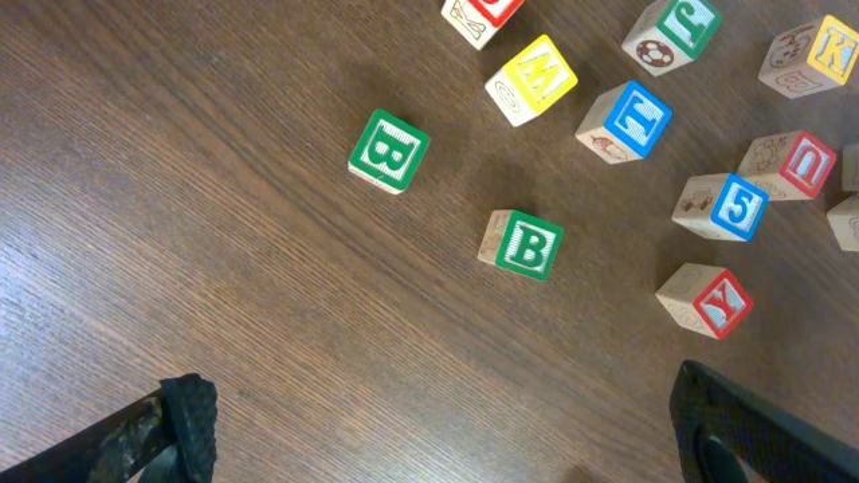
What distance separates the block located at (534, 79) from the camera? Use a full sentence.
Seen from the camera, the block located at (534, 79) lies at a depth of 21.6 centimetres.
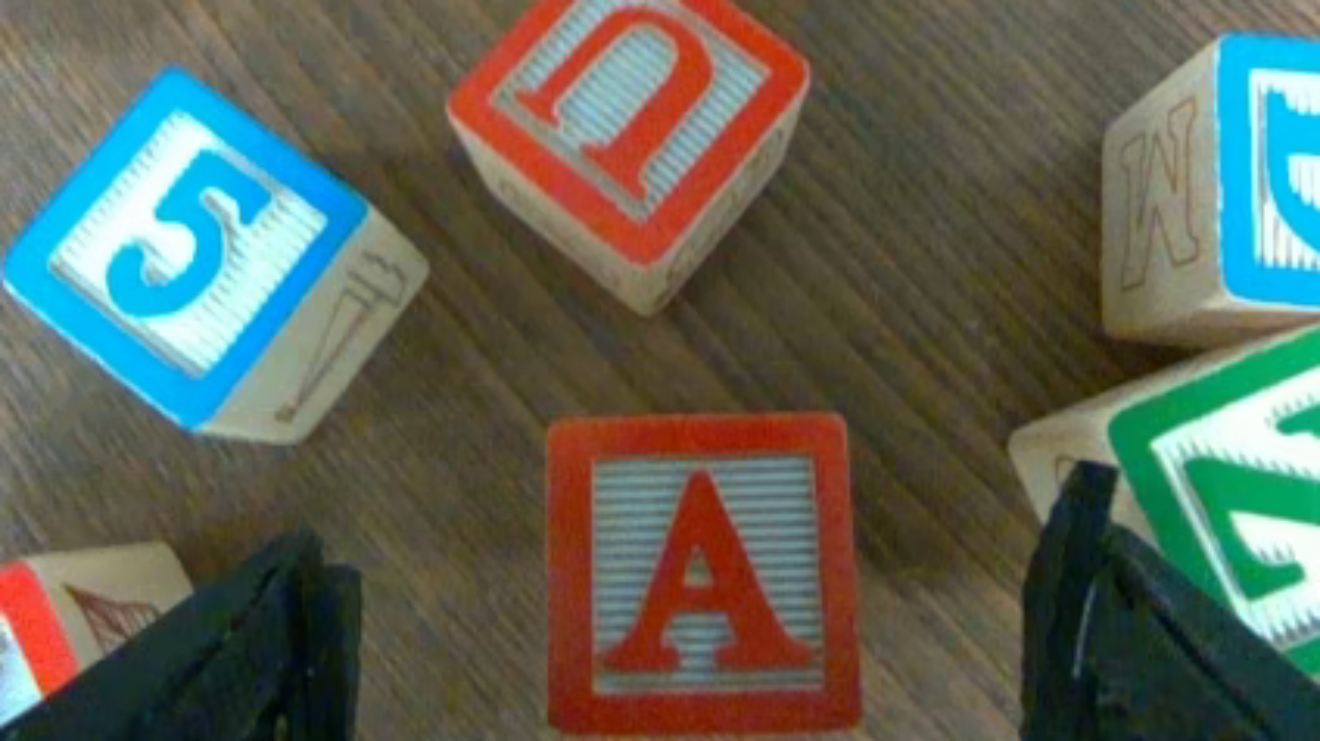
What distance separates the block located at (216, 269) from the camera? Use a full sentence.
Seen from the camera, the block located at (216, 269) lies at a depth of 10.7 centimetres.
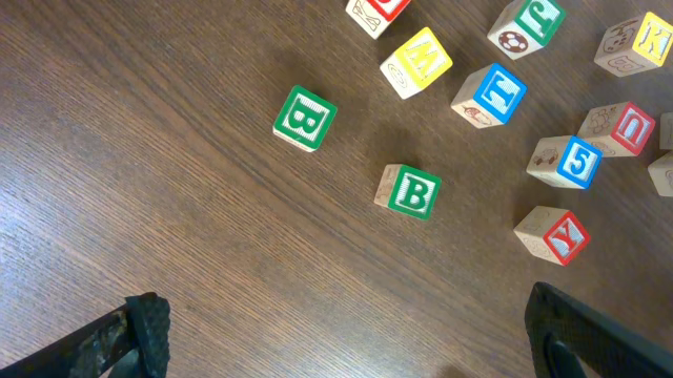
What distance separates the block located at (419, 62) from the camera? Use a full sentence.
Seen from the camera, the block located at (419, 62) lies at a depth of 21.6 centimetres.
